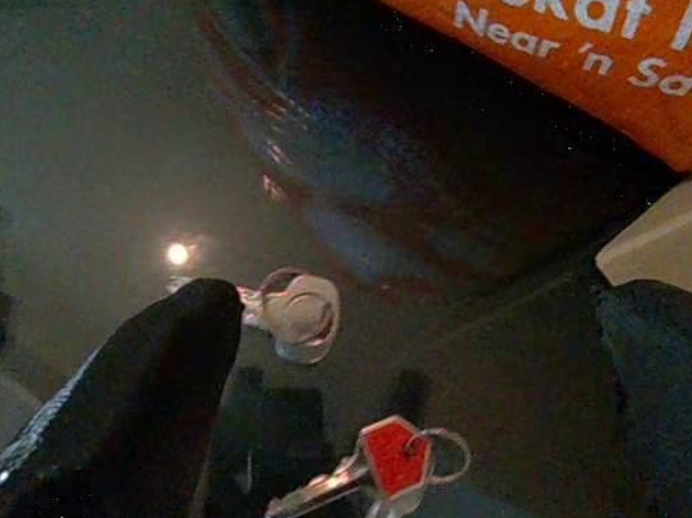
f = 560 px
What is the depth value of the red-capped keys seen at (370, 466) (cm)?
16.0 cm.
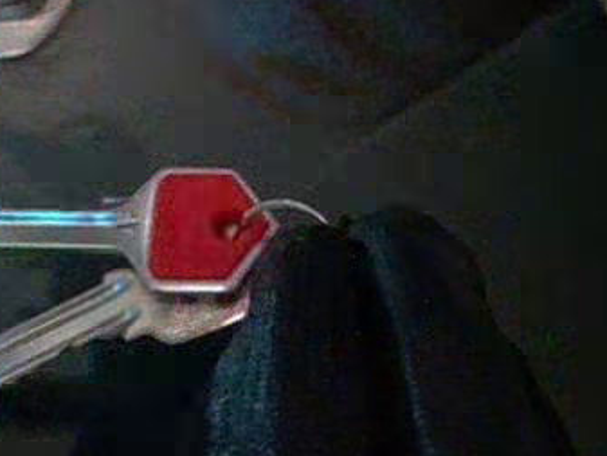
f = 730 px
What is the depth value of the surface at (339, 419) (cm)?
6.2 cm.
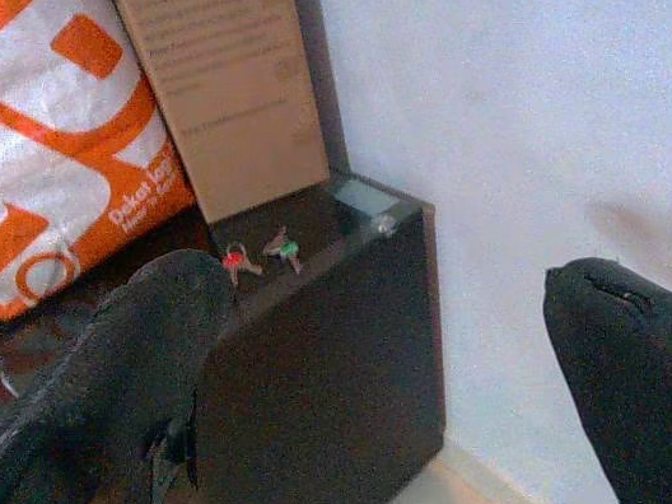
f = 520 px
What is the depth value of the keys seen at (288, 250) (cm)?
58.5 cm.
